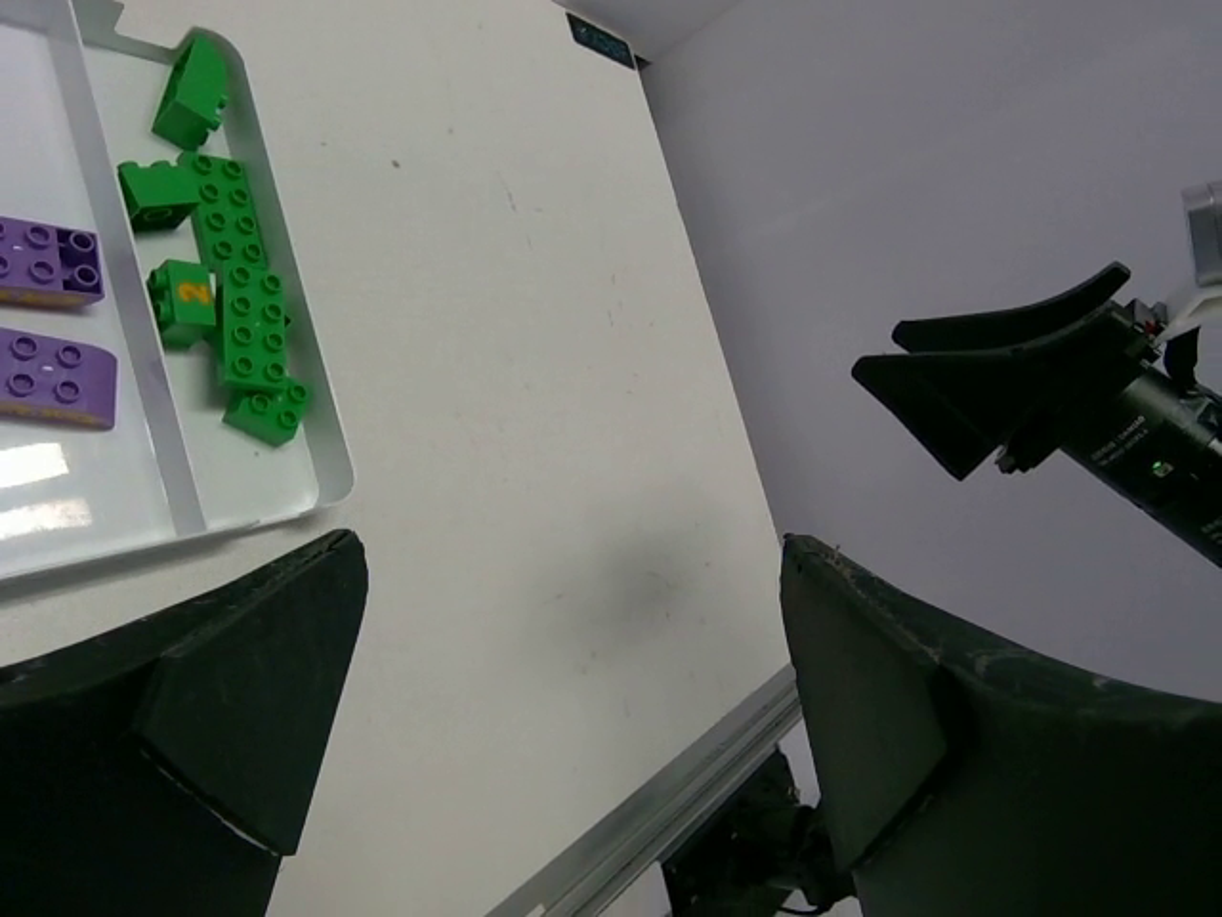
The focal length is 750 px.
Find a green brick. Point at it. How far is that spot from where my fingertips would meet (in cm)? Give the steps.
Where the fingertips would meet: pixel (569, 550), depth: about 14.9 cm
Green brick: pixel (180, 285), depth: about 35.2 cm
Ahead = object depth - fingertip depth = 35.2 - 14.9 = 20.3 cm
Right of the fingertips: about -19.2 cm
Down from the fingertips: about -10.2 cm
Total distance = sqrt(ahead^2 + right^2 + down^2) = sqrt(20.3^2 + (-19.2)^2 + (-10.2)^2) = 29.7 cm
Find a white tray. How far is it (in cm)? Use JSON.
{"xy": [172, 476], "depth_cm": 35.1}
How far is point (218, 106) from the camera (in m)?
0.393
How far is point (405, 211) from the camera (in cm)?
51.9
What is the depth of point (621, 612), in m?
0.591
